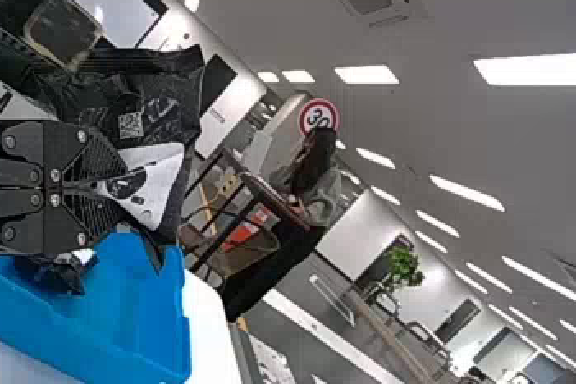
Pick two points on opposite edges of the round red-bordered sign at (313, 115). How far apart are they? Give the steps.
True span ~ 37.8 cm
Opposite edges: (300, 118), (337, 112)
Span in pixels = sqrt((337 - 300)**2 + (118 - 112)**2) = 37 px
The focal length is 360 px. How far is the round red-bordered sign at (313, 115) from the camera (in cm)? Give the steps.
Depth = focal length * true span / span in pixels = 360 * 37.8 / 37 = 367.8 cm
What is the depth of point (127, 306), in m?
0.531
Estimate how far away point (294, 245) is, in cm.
197.1
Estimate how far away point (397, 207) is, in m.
6.752
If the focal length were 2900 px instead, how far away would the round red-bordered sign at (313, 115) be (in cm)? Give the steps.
Depth = focal length * true span / span in pixels = 2900 * 37.8 / 37 = 2962.7 cm
